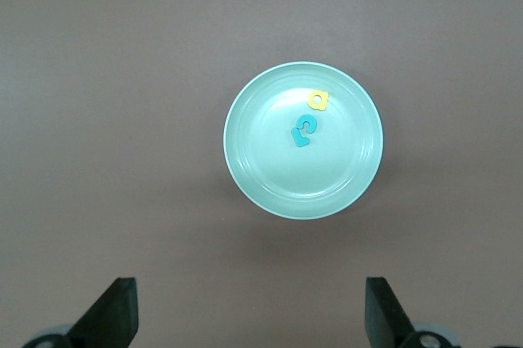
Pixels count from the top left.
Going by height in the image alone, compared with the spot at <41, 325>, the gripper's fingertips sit higher.
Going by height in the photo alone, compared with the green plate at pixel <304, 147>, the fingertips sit lower.
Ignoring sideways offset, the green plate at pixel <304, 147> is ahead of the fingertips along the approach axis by 34.1 centimeters.
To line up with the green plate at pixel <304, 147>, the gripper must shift right.
